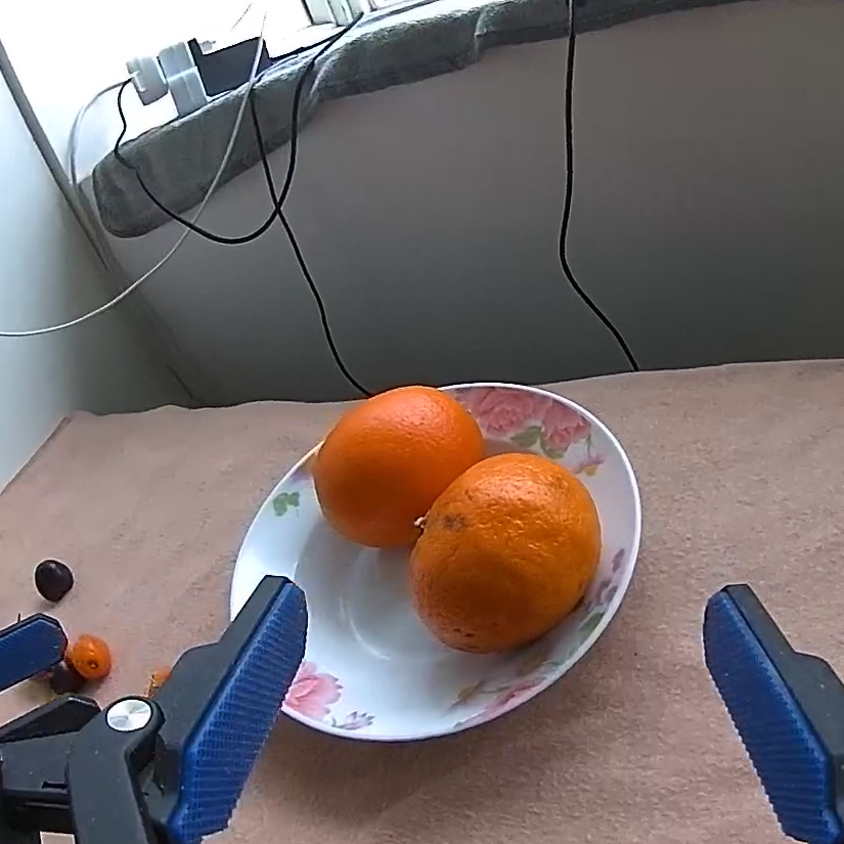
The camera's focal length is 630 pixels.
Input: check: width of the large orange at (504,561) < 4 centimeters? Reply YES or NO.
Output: NO.
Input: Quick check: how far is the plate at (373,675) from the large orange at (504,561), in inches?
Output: roughly 3.4 inches
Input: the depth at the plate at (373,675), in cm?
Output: Maybe 23.0 centimeters.
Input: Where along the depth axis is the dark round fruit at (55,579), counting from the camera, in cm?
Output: Around 33.2 centimeters.
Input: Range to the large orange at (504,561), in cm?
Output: The camera is 18.7 centimeters from the large orange at (504,561).
